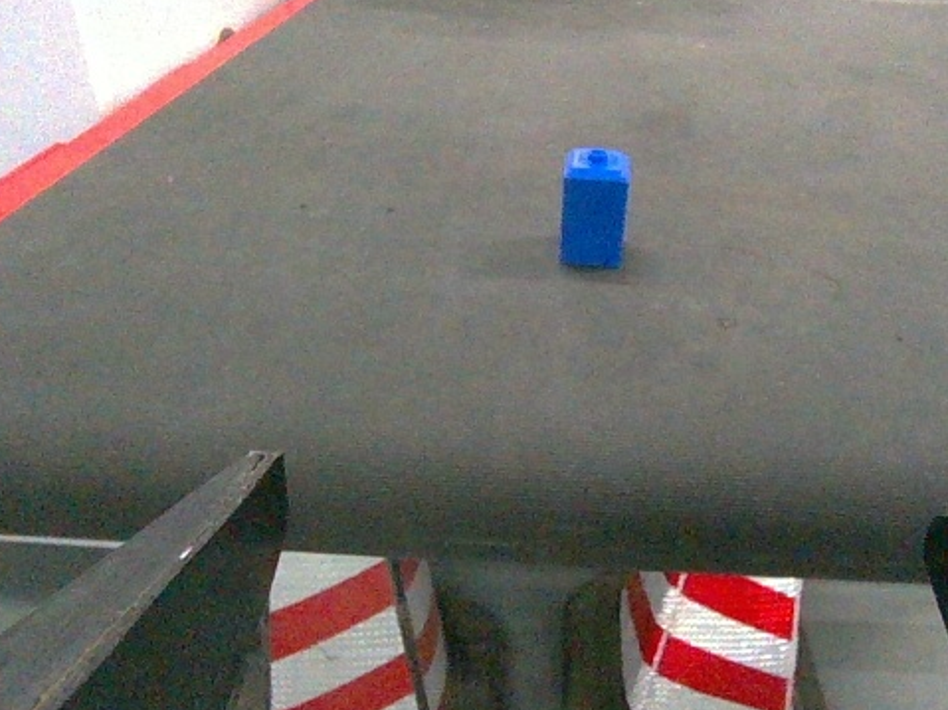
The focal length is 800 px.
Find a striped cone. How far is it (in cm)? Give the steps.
Position in the image: (709, 639)
Endpoints: (625, 647), (797, 657)
Size in the image = √((797 − 625)² + (657 − 647)²) = 172 px
Actual size ≈ 22.4 cm
Depth = focal length × actual size / size in the image = 800 × 22.4 / 172 = 104.2 cm
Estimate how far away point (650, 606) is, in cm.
102.5
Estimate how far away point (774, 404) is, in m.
0.462
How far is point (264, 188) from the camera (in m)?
0.686
